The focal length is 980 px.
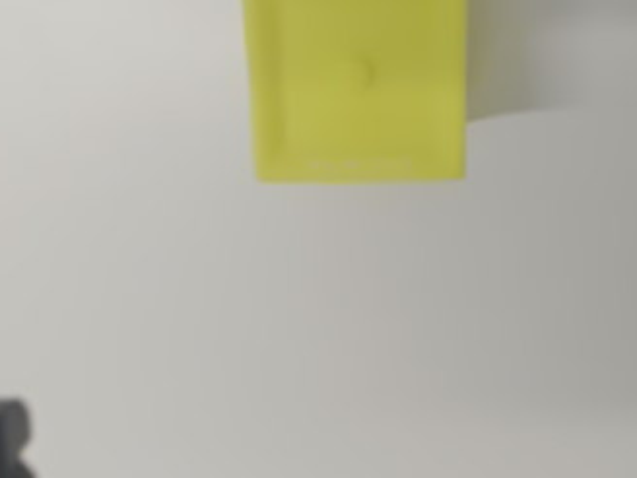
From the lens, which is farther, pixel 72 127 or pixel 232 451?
pixel 232 451

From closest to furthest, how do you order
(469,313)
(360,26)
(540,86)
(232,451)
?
(360,26) → (540,86) → (469,313) → (232,451)

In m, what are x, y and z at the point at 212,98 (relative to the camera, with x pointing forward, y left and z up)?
(0.298, 0.032, 0.042)

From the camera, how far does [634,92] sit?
284 millimetres

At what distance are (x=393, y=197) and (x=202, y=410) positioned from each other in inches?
3.82

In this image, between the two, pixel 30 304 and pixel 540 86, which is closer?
pixel 540 86

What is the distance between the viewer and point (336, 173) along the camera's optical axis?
0.812ft

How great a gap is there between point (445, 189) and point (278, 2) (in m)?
0.092

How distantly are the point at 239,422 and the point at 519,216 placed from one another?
0.115m

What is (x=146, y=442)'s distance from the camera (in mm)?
341

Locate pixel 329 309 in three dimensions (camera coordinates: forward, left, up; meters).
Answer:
(0.318, -0.004, -0.023)

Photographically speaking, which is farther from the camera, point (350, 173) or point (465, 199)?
point (465, 199)

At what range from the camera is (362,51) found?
0.237 m

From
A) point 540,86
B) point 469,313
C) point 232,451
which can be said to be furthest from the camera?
point 232,451

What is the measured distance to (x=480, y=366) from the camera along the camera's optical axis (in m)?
0.320

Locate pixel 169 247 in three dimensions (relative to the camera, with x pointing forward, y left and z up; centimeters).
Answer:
(31.6, 4.6, -0.2)

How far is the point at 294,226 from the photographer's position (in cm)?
31.0

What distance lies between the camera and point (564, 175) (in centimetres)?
29.5

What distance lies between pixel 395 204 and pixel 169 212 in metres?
0.070

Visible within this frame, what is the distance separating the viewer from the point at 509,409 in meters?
0.324

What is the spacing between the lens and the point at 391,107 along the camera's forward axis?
9.50 inches

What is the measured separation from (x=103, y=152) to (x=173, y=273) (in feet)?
0.142

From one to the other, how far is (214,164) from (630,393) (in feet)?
0.502
